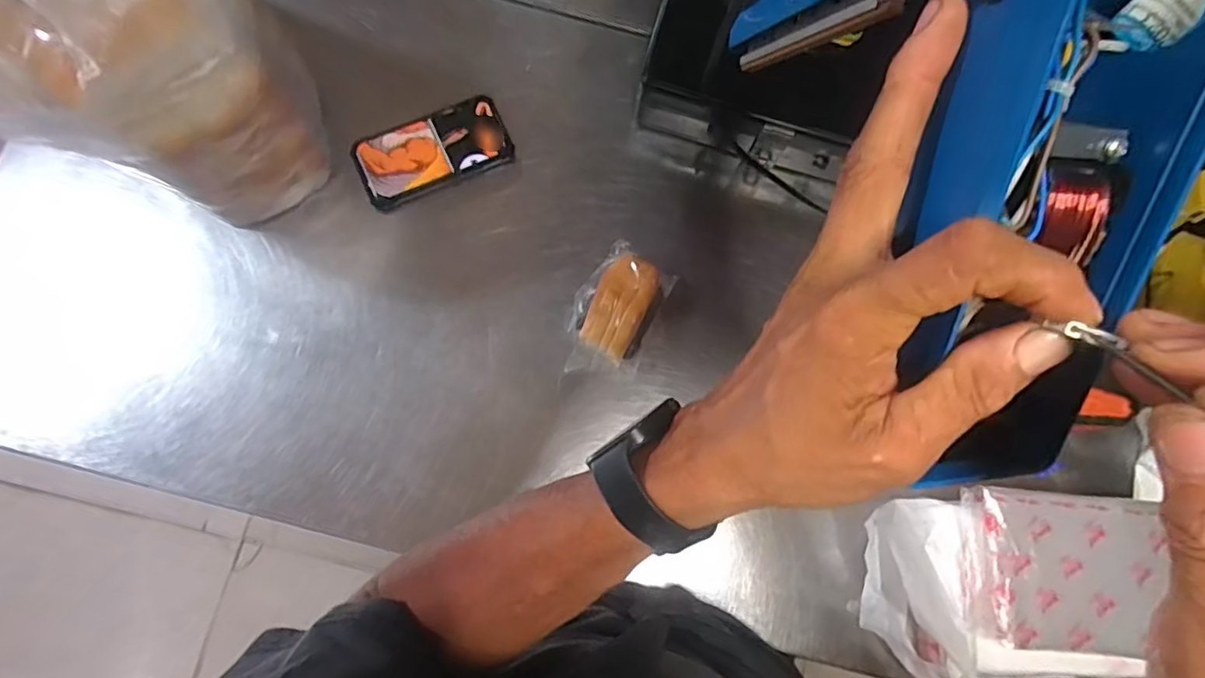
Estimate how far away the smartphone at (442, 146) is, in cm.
63.2
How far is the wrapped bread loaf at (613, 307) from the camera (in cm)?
60.0
